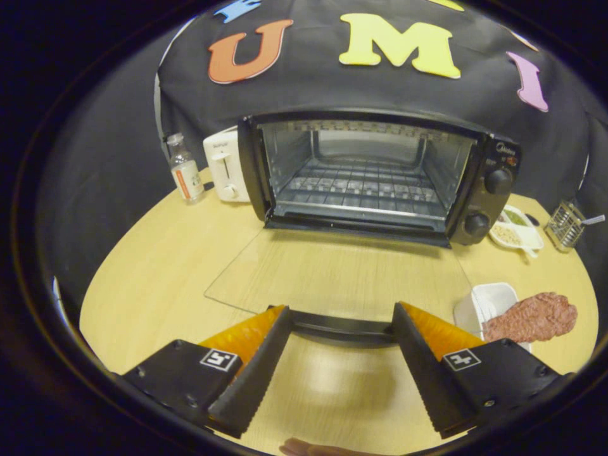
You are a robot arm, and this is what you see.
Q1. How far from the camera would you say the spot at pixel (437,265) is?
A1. 229 mm.

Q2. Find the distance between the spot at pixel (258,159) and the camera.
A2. 246 mm.

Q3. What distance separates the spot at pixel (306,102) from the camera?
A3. 496 mm.

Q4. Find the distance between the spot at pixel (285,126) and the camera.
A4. 207 mm.

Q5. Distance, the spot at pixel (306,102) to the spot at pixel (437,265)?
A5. 587 mm.

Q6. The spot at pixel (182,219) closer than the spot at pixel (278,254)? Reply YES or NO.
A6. NO.

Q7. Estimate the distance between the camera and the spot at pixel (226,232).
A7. 338 mm.

